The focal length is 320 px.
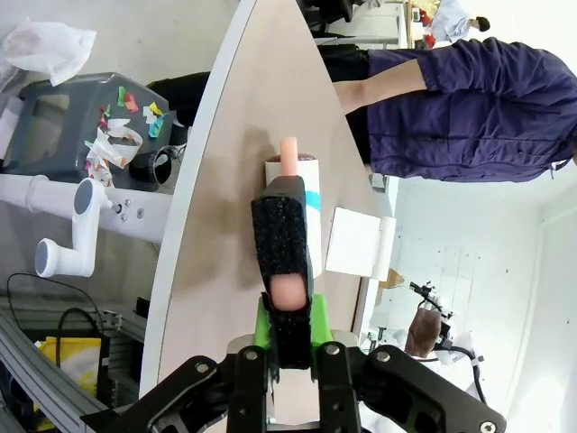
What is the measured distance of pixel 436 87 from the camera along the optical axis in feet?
2.030

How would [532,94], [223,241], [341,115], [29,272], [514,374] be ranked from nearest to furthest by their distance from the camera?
[223,241], [341,115], [532,94], [29,272], [514,374]

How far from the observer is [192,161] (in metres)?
0.193

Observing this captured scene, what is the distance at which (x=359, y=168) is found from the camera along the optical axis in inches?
25.61

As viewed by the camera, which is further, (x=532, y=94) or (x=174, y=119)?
(x=174, y=119)

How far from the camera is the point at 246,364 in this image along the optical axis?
102 millimetres

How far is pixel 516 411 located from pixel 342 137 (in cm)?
413.8

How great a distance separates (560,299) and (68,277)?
12.911 ft

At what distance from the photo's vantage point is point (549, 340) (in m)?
2.579

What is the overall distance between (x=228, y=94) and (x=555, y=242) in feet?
13.291

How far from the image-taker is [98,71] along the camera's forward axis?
0.861m

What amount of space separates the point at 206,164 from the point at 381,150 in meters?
0.702

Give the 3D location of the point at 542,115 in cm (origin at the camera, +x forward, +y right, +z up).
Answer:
(57.1, 57.9, 27.4)

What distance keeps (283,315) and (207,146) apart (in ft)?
0.405

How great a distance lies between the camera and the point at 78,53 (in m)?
0.574

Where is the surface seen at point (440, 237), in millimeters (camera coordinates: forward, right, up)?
(3871, 1855, -60)

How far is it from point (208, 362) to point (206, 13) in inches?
66.31

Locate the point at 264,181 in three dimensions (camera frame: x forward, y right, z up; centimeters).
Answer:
(27.6, -2.6, 4.4)

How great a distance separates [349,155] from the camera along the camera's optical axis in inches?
21.96

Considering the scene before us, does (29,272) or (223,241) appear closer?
(223,241)

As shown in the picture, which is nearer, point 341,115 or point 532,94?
point 341,115

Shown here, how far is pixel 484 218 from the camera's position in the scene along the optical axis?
3.696 m

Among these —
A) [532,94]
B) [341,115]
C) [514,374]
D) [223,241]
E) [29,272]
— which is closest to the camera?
[223,241]
